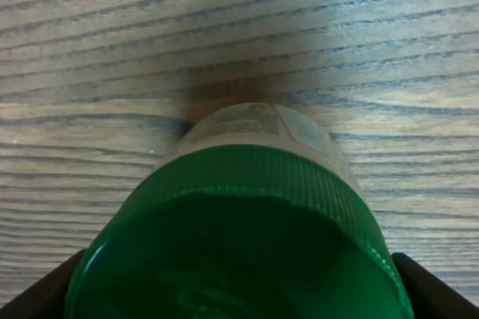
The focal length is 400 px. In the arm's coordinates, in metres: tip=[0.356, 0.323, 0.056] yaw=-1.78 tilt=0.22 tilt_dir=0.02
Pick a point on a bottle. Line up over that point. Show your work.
Bottle: pixel (237, 262)
Where the gripper would land: (251, 273)
Gap right in the image ≈ -0.001 m
Gap up in the image ≈ 0.016 m
Image right, in the arm's axes = (cos(yaw), sin(yaw)) = (cos(-1.78), sin(-1.78)) = (-0.208, -0.978)
Image up, in the arm's axes = (-sin(yaw), cos(yaw)) = (0.978, -0.208)
Move = gap right · image right + gap up · image up = -0.001 · (-0.208, -0.978) + 0.016 · (0.978, -0.208) = (0.016, -0.002) m
New position = tip + move = (0.356, 0.323) + (0.016, -0.002) = (0.372, 0.321) m
Distance to move = √(0.016² + (-0.002)²) = 0.016 m
Lined up already (within 0.02 m)? 0.016 < 0.02, so yes
